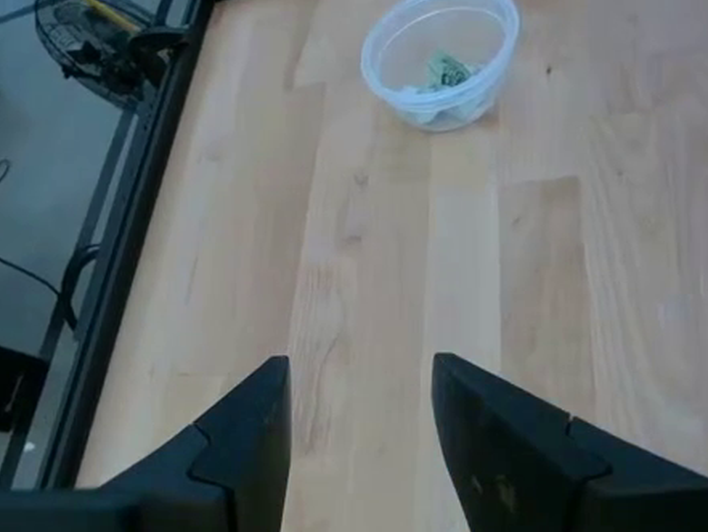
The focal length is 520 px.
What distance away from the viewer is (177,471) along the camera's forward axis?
58 millimetres

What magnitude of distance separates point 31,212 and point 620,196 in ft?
7.33

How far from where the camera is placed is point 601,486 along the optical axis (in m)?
0.06

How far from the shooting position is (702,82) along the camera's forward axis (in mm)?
343

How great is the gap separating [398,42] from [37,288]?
1845mm

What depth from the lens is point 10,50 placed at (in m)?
2.71

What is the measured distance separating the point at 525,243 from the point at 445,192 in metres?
0.07

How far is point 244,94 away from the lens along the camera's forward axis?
1.609ft

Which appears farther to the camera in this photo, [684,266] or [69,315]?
[69,315]

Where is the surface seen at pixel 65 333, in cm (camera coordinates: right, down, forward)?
(-96.3, 22.4, 164.2)

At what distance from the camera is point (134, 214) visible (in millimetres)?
449

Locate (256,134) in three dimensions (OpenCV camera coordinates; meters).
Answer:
(-0.088, -0.117, 0.461)

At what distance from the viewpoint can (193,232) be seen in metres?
0.44

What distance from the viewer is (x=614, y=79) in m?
0.37

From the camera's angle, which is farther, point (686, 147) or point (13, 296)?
point (13, 296)

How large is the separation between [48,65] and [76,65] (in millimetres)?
1182

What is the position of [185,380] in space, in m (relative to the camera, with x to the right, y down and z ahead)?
(-0.126, 0.085, 0.374)

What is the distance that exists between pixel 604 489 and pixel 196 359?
1.168 ft

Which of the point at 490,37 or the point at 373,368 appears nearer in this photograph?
the point at 373,368

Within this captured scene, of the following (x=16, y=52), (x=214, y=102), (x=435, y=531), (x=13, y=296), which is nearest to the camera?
(x=435, y=531)

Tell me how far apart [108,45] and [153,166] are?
1.32 meters

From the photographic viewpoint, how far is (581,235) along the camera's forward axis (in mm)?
326

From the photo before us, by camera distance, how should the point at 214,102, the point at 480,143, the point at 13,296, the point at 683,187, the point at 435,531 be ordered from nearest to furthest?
the point at 435,531, the point at 683,187, the point at 480,143, the point at 214,102, the point at 13,296
